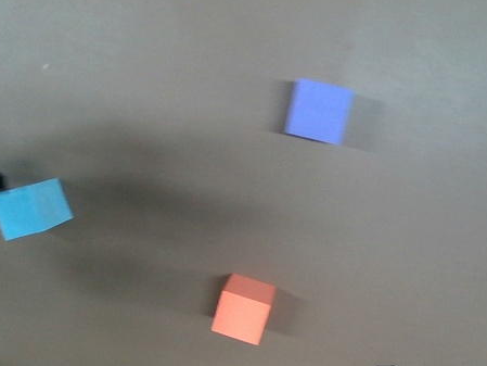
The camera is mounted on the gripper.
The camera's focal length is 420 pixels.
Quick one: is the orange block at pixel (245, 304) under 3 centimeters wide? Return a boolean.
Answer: false
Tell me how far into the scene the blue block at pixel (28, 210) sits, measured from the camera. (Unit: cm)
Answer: 51.3
